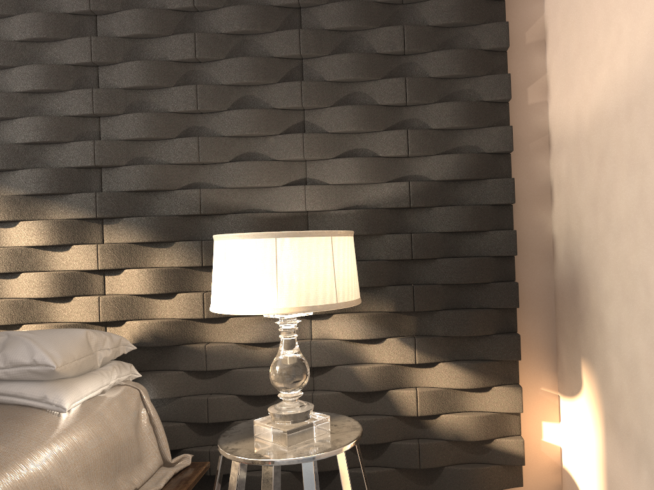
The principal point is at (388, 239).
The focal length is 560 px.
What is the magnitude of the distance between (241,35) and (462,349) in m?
1.49

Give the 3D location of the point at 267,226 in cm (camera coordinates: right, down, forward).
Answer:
(-46, -5, 214)

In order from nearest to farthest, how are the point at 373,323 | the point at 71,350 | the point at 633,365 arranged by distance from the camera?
the point at 633,365, the point at 71,350, the point at 373,323

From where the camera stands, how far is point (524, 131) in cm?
223

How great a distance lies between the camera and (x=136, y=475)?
1.84 meters

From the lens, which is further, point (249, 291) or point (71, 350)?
point (71, 350)

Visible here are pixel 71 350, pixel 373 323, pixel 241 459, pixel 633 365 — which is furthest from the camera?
pixel 373 323

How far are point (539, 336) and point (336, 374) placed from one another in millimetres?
815

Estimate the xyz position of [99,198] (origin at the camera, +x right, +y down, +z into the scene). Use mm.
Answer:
(-1103, -156, 2146)

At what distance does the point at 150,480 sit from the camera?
6.26ft

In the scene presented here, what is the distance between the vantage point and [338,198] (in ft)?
7.10

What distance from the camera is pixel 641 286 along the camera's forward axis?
141cm

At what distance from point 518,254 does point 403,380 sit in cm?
67

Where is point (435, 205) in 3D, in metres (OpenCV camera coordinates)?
(0.18, -0.13, 2.16)

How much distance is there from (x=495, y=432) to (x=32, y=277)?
1.87m

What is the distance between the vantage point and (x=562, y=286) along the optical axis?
2110 millimetres

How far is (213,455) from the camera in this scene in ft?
7.01

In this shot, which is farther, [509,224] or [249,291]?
[509,224]

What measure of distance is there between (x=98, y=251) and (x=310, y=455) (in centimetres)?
120

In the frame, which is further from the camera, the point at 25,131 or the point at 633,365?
the point at 25,131

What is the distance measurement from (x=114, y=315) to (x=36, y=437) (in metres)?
0.69

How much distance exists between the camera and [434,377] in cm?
216

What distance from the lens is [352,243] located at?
1.73 m
